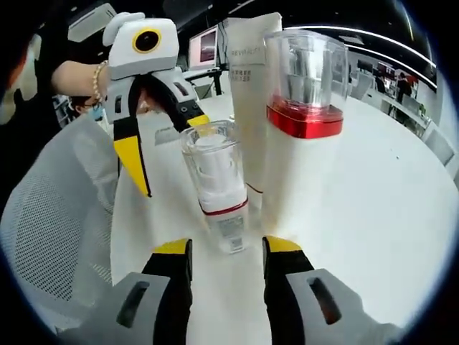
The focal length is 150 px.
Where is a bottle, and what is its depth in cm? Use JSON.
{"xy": [211, 151], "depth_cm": 6.3}
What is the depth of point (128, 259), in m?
0.137
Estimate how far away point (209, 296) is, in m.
0.107
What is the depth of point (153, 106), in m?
0.156
